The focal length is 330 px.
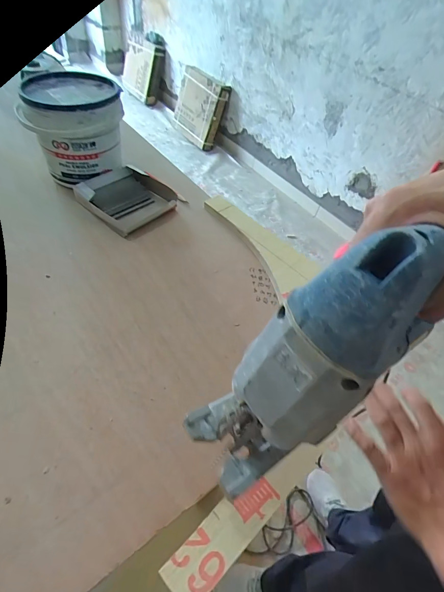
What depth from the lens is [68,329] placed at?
0.439 metres

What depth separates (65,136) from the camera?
535 mm

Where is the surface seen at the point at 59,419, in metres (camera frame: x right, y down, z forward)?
(-0.179, 0.136, 0.368)

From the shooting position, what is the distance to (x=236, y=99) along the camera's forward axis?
1.984 meters

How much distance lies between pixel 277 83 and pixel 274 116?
0.160 m

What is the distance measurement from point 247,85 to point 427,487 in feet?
6.872

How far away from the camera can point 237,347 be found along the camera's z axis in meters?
0.451

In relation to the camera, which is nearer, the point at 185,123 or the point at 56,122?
the point at 56,122

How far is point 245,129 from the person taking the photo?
2.082 meters

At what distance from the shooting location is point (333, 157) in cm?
175.0

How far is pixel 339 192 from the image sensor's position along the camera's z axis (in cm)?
181.1

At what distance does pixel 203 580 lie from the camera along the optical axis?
286mm

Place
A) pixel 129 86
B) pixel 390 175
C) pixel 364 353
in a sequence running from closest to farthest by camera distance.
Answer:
pixel 364 353
pixel 390 175
pixel 129 86

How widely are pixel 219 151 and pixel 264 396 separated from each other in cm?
223.2

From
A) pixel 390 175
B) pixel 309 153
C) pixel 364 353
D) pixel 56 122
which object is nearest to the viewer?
pixel 364 353

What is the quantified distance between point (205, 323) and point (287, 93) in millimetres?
1783

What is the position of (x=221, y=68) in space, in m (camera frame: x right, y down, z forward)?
(-0.001, -1.309, 1.920)

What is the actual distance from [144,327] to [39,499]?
0.700 ft

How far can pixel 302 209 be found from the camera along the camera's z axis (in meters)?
1.964

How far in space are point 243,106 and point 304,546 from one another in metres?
2.130

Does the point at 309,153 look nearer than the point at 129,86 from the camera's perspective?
Yes

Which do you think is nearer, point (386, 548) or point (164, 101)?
point (386, 548)

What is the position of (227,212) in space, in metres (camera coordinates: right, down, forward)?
(0.010, -0.154, 0.613)
